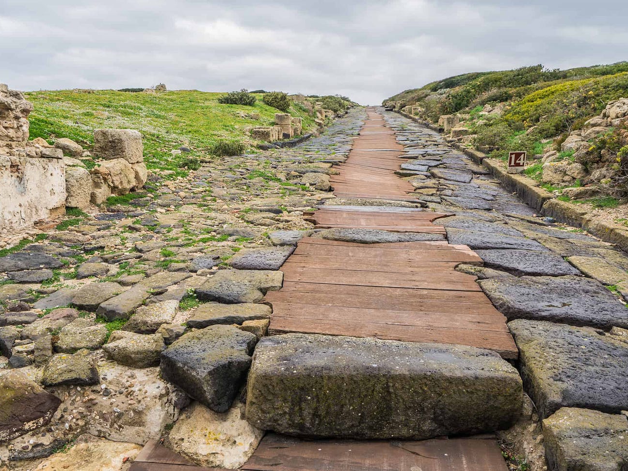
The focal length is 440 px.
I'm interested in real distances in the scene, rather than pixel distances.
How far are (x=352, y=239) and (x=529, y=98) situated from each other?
1412 centimetres

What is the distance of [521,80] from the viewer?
69.3 ft

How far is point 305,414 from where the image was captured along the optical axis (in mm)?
2137

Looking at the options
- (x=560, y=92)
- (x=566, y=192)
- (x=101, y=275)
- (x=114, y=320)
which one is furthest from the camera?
(x=560, y=92)

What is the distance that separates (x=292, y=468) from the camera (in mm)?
1961

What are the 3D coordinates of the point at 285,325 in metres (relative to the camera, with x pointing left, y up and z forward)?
(0.17, -0.56, 2.71)

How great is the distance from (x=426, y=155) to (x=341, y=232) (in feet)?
26.8

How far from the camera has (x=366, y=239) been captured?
4.48 metres

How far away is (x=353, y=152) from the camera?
1307cm

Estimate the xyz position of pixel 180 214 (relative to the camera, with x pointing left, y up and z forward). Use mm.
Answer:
(1726, 270, 5743)

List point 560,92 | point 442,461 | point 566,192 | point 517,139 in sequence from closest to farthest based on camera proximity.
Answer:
point 442,461 → point 566,192 → point 517,139 → point 560,92

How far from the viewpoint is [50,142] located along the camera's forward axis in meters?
6.89

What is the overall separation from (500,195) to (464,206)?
1.73 meters

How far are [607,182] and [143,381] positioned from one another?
6673 millimetres

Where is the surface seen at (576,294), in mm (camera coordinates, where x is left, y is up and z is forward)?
(-1929, -435, 3181)

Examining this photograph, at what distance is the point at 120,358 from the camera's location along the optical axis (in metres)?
2.50

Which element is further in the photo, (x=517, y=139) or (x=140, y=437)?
(x=517, y=139)

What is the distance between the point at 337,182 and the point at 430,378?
6450mm

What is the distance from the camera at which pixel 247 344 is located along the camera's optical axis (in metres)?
2.52

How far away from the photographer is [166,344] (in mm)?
2606

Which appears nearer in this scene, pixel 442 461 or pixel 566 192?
pixel 442 461

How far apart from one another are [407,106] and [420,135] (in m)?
18.3

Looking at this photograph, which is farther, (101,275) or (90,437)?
(101,275)
